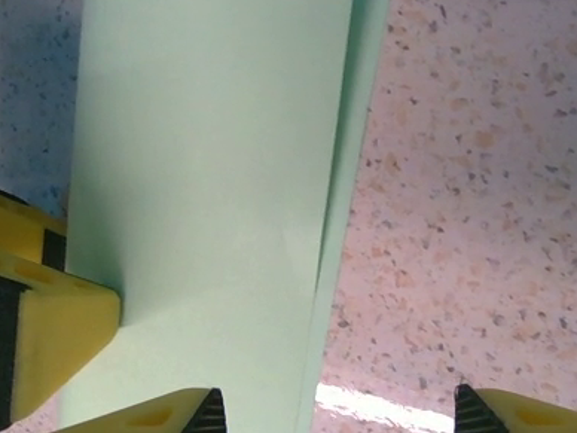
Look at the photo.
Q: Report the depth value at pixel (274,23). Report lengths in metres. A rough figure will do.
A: 0.15m
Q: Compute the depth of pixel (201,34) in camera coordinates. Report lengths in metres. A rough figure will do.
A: 0.16m
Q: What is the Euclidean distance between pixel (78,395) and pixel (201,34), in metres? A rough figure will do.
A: 0.13m
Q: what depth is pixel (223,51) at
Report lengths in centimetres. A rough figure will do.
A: 16cm
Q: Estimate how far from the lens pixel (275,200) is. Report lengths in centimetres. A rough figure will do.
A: 16cm
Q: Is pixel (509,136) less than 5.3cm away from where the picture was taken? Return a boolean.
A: false
